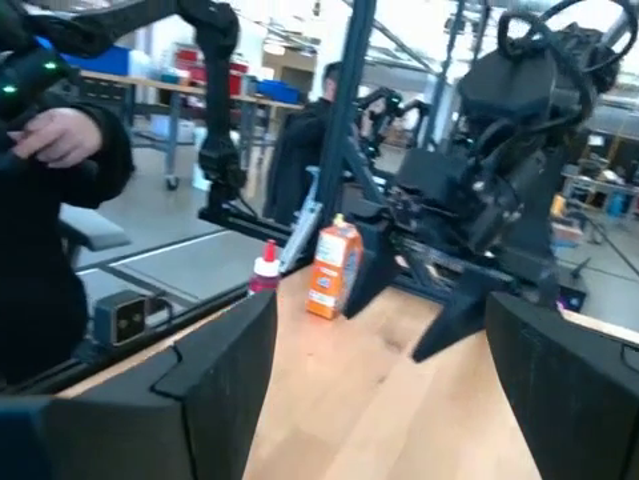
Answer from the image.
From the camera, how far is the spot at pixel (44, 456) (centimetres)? It's 3.7 cm away.
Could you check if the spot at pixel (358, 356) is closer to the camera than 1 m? Yep.
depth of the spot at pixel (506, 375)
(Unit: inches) 3.7 in.
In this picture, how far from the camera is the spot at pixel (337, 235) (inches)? It's roughly 22.8 in from the lens.
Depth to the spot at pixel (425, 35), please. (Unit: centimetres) It's 434.0 cm away.
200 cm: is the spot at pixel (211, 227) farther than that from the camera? Yep.
